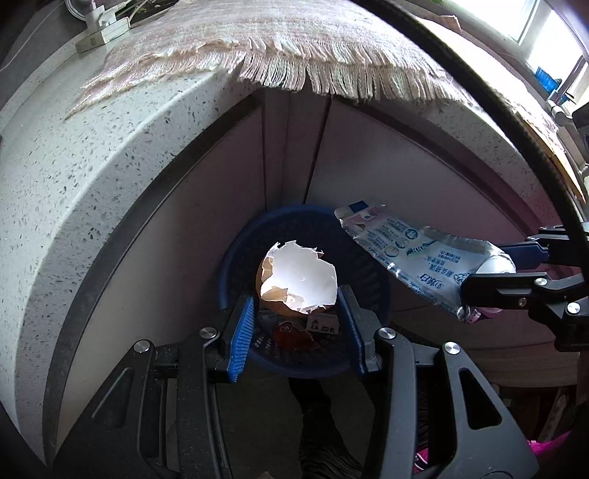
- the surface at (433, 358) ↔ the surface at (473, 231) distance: 24.1cm
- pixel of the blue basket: (360, 270)
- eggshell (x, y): (298, 276)
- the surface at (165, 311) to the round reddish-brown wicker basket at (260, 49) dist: Not in this picture
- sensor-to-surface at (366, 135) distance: 21.8cm
